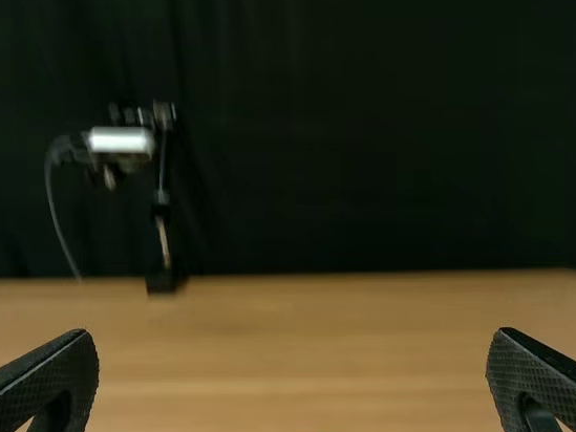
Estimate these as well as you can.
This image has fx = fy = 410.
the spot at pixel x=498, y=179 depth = 0.73 m
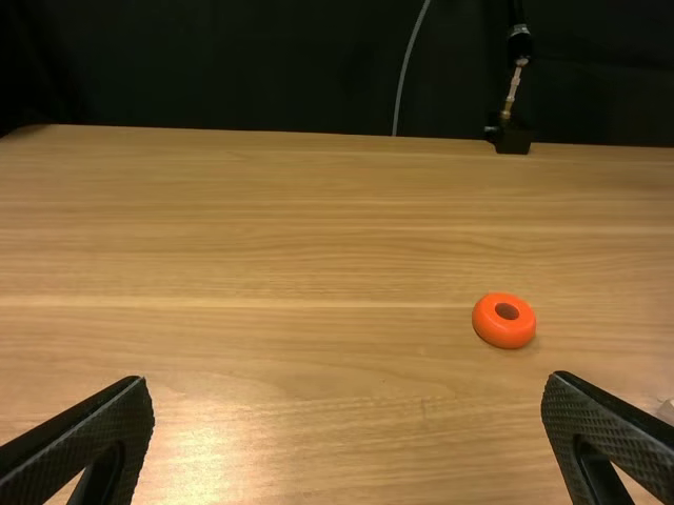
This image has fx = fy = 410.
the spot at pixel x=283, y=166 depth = 0.50 m
